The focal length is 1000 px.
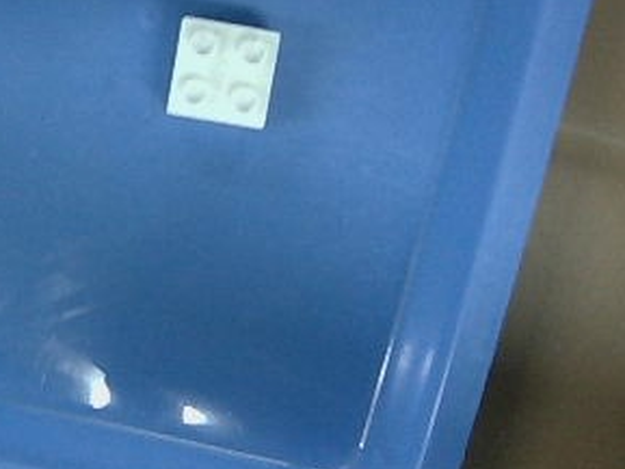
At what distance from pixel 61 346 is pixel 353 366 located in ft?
0.353

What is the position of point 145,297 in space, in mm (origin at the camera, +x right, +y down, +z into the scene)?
(-60, 23, 361)

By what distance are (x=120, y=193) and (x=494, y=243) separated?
130 millimetres

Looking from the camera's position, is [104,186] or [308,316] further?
[308,316]

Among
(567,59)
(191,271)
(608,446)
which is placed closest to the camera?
(567,59)

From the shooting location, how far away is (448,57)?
365mm

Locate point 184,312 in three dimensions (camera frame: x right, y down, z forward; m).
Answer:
(-0.046, 0.028, 0.365)

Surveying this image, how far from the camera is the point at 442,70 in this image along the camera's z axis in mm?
365

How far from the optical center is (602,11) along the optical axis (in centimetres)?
37.2

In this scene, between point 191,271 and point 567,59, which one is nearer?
point 567,59

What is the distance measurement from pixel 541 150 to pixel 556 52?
0.107 ft

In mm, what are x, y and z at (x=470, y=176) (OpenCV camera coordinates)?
(55, -21, 363)

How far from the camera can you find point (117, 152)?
35.0cm

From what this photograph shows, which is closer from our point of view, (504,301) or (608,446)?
(504,301)

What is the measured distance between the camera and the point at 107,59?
1.125 ft

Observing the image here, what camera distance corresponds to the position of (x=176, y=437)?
360 millimetres

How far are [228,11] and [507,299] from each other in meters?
0.138

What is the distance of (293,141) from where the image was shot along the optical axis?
36.0cm

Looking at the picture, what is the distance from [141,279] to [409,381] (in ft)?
0.335

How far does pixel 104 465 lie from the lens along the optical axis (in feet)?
1.115

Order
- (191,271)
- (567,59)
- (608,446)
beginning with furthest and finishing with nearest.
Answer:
(608,446), (191,271), (567,59)

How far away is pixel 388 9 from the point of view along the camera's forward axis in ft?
1.172

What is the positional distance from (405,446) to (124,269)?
116mm
